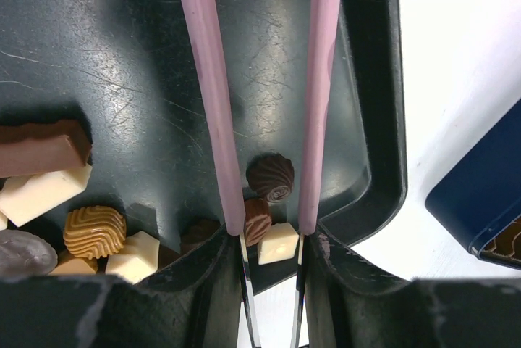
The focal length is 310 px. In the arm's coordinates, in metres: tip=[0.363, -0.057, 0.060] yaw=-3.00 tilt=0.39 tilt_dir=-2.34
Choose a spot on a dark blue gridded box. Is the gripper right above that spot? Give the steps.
Dark blue gridded box: at (503, 202)
Spot straight below the gripper: (247, 159)
Offset right in the image ≈ 0.176 m
Offset up in the image ≈ -0.047 m
Image right, in the arm's axes = (cos(yaw), sin(yaw)) = (cos(-3.00), sin(-3.00)) = (-0.990, -0.141)
Image up, in the arm's axes = (-sin(yaw), cos(yaw)) = (0.141, -0.990)
Move = offset right × image right + offset up × image up = 0.176 × (-0.990, -0.141) + (-0.047) × (0.141, -0.990) = (-0.181, 0.022) m
Target = tip + move = (0.363, -0.057) + (-0.181, 0.022) = (0.182, -0.035) m
Distance to move = √((-0.181)² + 0.022²) = 0.182 m
Lined up (within 0.02 m)? 0.182 ≥ 0.02, so no
